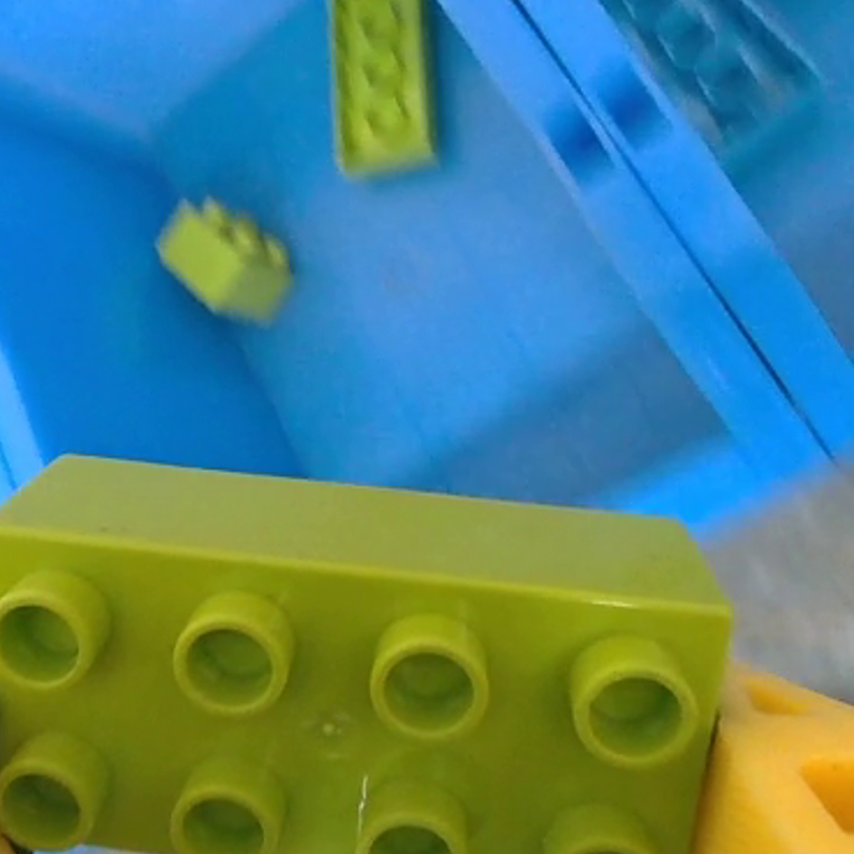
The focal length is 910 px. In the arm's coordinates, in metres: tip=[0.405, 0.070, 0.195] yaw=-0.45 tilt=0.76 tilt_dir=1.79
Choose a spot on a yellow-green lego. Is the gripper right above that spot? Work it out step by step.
Yellow-green lego: at (350, 711)
Going straight down, the gripper lands at: (358, 707)
Offset right in the picture ≈ 0.009 m
Offset up in the picture ≈ 0.004 m
Picture right, in the arm's axes = (cos(yaw), sin(yaw)) = (cos(-0.45), sin(-0.45)) = (0.900, -0.435)
Picture up, in the arm's axes = (-sin(yaw), cos(yaw)) = (0.435, 0.900)
Move = offset right × picture right + offset up × picture up = 0.009 × (0.900, -0.435) + 0.004 × (0.435, 0.900) = (0.010, 0.000) m
New position = tip + move = (0.405, 0.070) + (0.010, 0.000) = (0.415, 0.070) m
Distance to move = √(0.010² + 0.000²) = 0.010 m
Lined up (within 0.02 m)? 0.010 < 0.02, so yes
